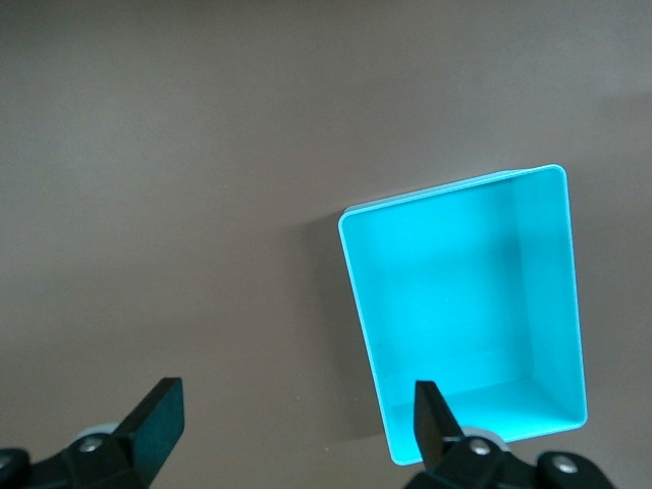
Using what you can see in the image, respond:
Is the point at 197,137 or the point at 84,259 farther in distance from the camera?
the point at 84,259

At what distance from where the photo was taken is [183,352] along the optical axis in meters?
0.55

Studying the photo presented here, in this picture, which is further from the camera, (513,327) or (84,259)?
(513,327)

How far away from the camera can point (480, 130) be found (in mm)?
486

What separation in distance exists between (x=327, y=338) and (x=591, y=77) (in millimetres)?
467

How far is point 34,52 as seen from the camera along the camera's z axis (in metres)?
0.46

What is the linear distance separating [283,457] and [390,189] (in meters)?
0.43

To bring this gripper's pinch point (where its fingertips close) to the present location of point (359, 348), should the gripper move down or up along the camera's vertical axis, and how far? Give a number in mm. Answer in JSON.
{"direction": "down", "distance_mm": 84}

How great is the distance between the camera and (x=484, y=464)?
9.8cm

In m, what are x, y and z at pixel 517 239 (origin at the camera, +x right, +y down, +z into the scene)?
(0.249, -0.008, 0.518)

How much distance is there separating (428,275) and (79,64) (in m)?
0.50

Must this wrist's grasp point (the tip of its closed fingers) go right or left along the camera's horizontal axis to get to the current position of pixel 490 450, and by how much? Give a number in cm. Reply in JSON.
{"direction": "right", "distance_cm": 5.3}

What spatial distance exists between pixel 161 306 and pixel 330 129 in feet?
1.06

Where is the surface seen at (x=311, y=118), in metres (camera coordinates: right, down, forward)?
(-0.021, -0.155, 0.479)

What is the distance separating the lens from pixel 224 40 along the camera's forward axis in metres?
0.46

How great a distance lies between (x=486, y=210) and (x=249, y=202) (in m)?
0.30

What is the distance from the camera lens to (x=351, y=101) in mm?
475

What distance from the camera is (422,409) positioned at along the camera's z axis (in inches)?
5.27

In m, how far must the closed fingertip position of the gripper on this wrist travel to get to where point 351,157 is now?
0.37

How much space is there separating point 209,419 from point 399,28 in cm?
58.1

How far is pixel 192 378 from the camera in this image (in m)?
0.56

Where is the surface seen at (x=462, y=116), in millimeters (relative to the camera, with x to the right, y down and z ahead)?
(164, -159, 482)

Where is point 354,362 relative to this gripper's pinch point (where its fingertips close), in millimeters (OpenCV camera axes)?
(47, 104, 391)

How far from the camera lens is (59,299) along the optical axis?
526mm

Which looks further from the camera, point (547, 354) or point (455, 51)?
point (547, 354)
